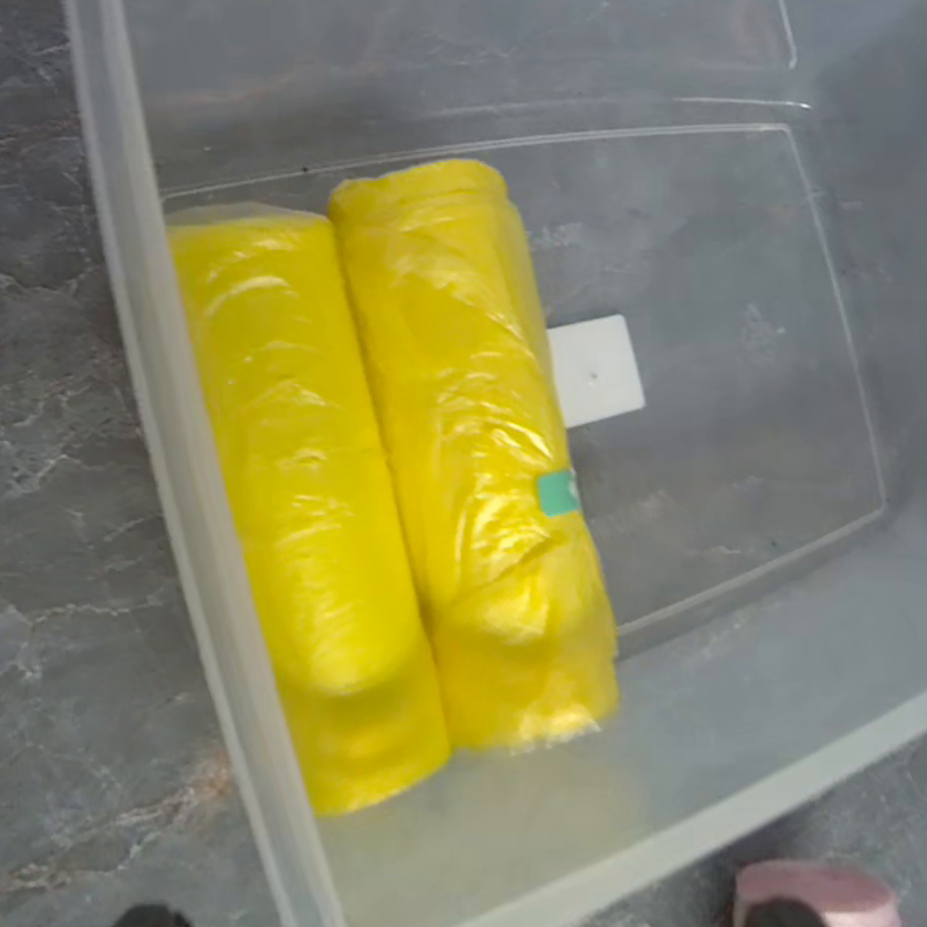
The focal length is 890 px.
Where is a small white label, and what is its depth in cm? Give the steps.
Location: (593, 366)
Edges: (583, 321), (606, 418)
Size in pixels = √((606 - 583)² + (418 - 321)²) = 100 px
Real size ≈ 3.1 cm
Distance = focal length × real size / size in pixels = 890 × 3.1 / 100 = 27.6 cm
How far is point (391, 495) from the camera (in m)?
0.21
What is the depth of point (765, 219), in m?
0.34
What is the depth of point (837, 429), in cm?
34.1
